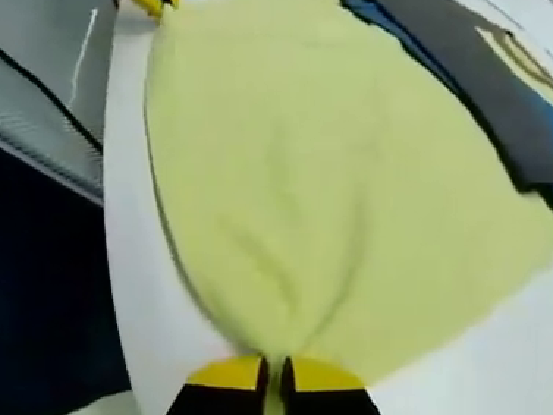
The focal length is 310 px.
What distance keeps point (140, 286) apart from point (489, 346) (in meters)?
0.17

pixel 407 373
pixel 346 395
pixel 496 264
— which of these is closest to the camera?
pixel 346 395

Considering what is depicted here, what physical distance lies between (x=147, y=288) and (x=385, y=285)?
0.11 metres

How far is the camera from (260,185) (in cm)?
15.8

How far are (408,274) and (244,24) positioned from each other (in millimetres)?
244

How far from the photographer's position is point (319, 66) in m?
0.21

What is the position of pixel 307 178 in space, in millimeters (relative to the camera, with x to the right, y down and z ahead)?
(16, -15, 160)

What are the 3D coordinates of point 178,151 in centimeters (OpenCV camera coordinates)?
(-5.7, -3.3, 17.4)

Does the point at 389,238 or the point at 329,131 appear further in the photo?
the point at 329,131

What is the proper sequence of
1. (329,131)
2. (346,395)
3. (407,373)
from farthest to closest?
(329,131) > (407,373) > (346,395)

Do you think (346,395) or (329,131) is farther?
(329,131)

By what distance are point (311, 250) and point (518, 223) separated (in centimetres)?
12.8

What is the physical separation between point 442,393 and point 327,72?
208 mm

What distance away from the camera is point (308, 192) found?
0.511 ft

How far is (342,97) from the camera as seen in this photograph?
193 mm

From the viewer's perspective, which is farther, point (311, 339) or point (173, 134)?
point (173, 134)

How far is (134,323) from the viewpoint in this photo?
129mm

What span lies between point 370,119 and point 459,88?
0.09 meters

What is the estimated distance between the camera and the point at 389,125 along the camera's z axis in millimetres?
180

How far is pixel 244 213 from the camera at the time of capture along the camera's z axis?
15.0 centimetres

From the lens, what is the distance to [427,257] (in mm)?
138

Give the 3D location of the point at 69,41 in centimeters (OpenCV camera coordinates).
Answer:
(-18.4, -15.0, 20.5)

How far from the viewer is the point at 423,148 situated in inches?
6.72
